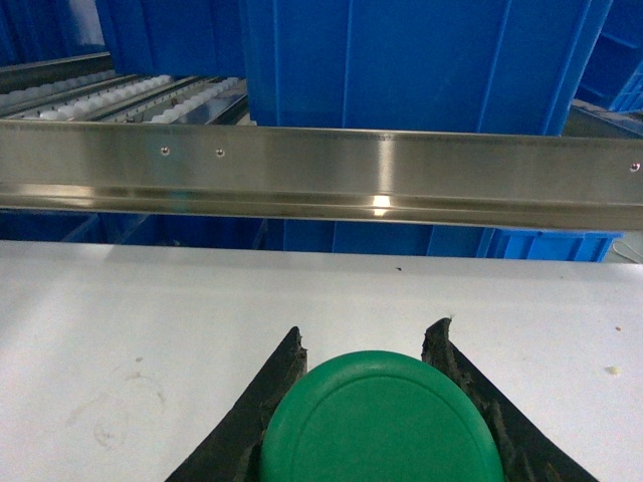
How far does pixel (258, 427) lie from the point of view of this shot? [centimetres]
6.4 centimetres
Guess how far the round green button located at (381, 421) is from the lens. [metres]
0.066 metres
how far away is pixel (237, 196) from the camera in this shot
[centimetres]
41.7 centimetres
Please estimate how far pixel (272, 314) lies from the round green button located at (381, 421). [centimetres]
37.6 centimetres
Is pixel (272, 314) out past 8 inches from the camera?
Yes
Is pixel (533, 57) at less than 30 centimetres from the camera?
No
